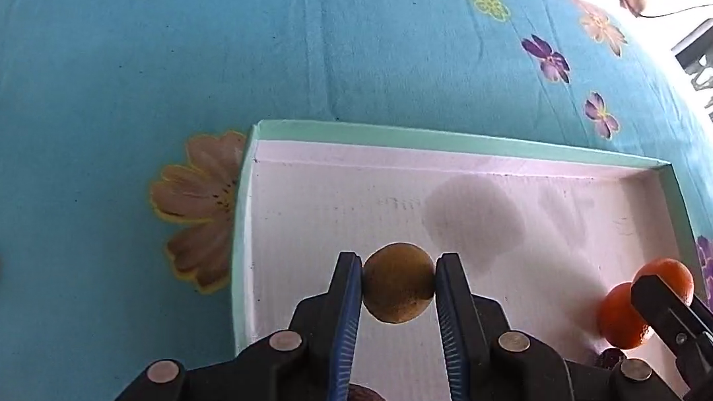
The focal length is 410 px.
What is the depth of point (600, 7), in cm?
40.4
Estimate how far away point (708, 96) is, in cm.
107.7
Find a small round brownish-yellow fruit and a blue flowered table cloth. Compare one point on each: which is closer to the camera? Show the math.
Small round brownish-yellow fruit: pixel (399, 282), depth ≈ 11.4 cm
Blue flowered table cloth: pixel (90, 63), depth ≈ 15.5 cm
Depths: 11.4 < 15.5
Closer to the camera: small round brownish-yellow fruit
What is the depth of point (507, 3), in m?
0.308
